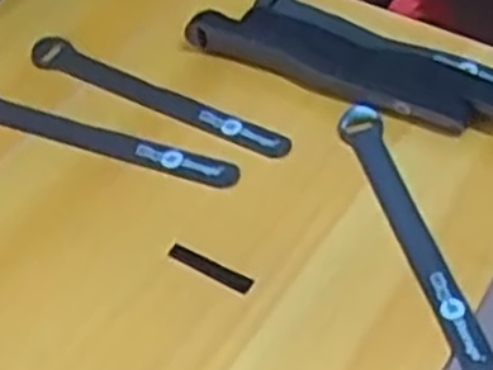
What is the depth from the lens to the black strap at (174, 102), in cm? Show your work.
Edges: (33, 46), (290, 147)
True span across the view ≈ 18.0 cm
Span in pixels = √((290 - 33)² + (147 - 46)²) = 276 px
Focal length ≈ 900 px
Distance from the camera = focal length · true span / span in pixels = 900 · 18.0 / 276 = 58.7 cm
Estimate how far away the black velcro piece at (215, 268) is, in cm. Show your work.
Edges: (169, 250), (250, 288)
True span across the view ≈ 5.0 cm
Span in pixels = √((250 - 169)² + (288 - 250)²) = 89 px
Distance from the camera = focal length · true span / span in pixels = 900 · 5.0 / 89 = 50.6 cm
